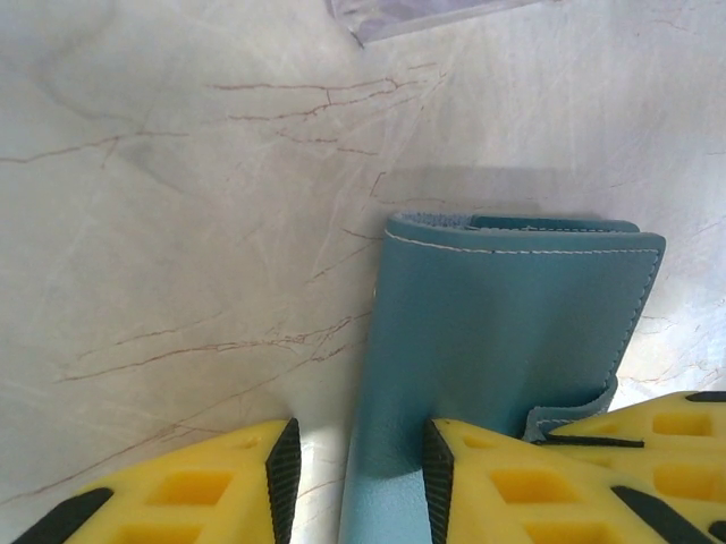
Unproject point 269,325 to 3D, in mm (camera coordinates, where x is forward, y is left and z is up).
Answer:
(81, 16, -9)

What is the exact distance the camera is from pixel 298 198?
75 mm

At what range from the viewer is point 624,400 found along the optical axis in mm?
168

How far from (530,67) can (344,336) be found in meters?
0.066

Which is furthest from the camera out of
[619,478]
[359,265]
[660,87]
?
[660,87]

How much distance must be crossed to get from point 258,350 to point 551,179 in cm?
7.7

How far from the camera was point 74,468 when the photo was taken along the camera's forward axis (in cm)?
7.2

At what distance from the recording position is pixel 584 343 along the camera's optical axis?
103mm

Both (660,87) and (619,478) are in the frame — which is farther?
(660,87)

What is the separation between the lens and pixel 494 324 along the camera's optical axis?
88mm

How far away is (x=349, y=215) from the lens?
8.1cm

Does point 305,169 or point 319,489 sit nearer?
point 305,169

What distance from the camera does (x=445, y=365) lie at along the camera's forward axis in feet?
0.289

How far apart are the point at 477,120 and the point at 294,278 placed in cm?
4.8

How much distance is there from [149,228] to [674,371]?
206 mm

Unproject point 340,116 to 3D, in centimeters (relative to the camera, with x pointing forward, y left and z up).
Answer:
(7.4, 0.3, 2.6)

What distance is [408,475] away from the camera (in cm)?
9.6

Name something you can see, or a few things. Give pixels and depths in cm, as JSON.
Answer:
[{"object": "pale marbled table", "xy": [170, 227], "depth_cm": 6.7}]
